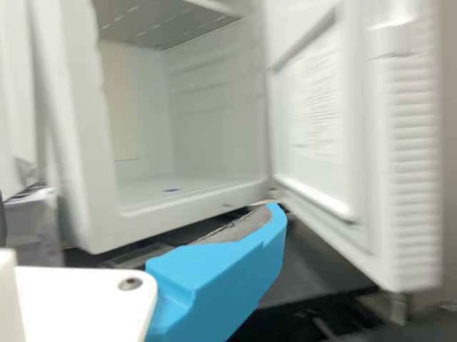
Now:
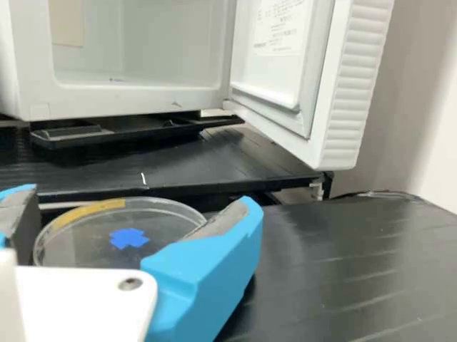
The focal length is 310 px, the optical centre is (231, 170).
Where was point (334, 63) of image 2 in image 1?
[385, 182]
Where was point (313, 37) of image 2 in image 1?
[356, 155]
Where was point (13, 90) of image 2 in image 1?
[85, 228]
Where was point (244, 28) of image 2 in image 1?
[282, 128]
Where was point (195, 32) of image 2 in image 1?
[236, 133]
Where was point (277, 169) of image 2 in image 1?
[341, 274]
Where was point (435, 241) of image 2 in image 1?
out of view
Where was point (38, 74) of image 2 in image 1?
[105, 210]
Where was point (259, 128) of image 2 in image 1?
[313, 227]
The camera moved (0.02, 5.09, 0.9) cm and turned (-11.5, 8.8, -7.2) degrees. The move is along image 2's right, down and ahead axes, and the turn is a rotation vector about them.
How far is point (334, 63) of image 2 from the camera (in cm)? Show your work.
Match in image 1: (385, 182)
Lens distortion: small
With the camera's turn undone = (385, 182) rotated by (11.5, -8.8, 7.2) degrees = (331, 136)
Shift in y = 136 − 63 = 73 px
Pixels from centre = 136 − 170 = -34 px
Depth = (focal length × move down − pixels from centre × move ahead) ÷ shift = (310 × 5.09 − (-34) × 0.9) ÷ 73 = (1577.9 − (-30.6)) ÷ 73 = 1608.5 ÷ 73 = 22.0 cm
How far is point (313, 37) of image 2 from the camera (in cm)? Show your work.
Match in image 1: (356, 155)
Lens distortion: small
With the camera's turn undone = (356, 155) rotated by (11.5, -8.8, 7.2) degrees = (311, 106)
Shift in y = 106 − 37 = 69 px
Pixels from centre = 106 − 170 = -64 px
Depth = (focal length × move down − pixels from centre × move ahead) ÷ shift = (310 × 5.09 − (-64) × 0.9) ÷ 69 = (1577.9 − (-57.6)) ÷ 69 = 1635.5 ÷ 69 = 23.7 cm
